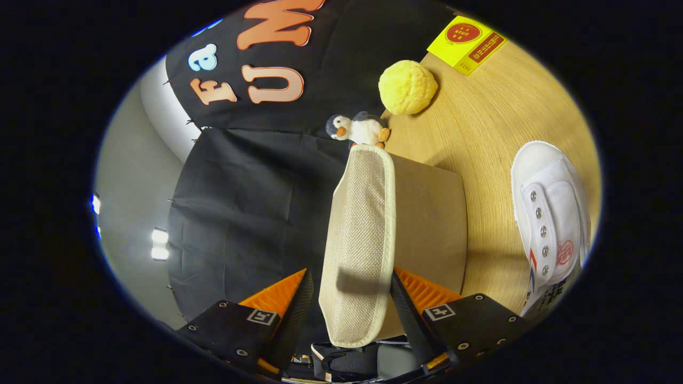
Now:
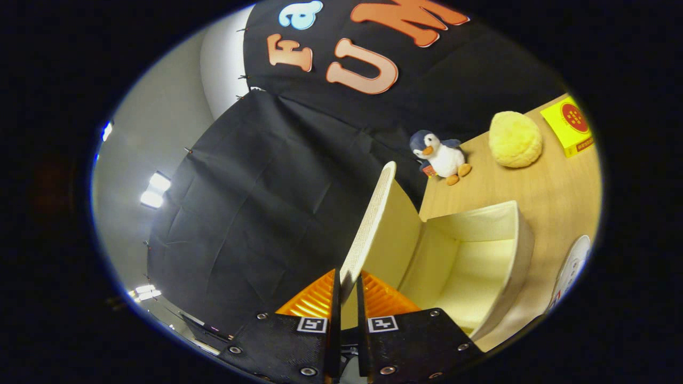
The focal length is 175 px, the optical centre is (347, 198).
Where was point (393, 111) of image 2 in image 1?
[319, 107]
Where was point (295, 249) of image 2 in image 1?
[283, 255]
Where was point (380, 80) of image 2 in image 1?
[292, 87]
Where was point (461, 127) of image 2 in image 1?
hidden
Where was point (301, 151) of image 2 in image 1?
[259, 170]
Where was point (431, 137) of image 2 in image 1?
[340, 119]
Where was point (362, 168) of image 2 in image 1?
[316, 166]
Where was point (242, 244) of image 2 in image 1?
[239, 264]
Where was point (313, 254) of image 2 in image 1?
[300, 256]
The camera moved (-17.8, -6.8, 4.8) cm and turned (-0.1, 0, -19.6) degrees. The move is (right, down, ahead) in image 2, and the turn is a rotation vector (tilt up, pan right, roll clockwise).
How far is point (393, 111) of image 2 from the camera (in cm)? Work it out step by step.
In image 1: (319, 107)
Lens distortion: too large to triangulate
Depth ~ 72.4 cm
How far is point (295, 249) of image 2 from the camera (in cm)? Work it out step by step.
In image 1: (283, 255)
Lens distortion: too large to triangulate
Depth ~ 77.8 cm
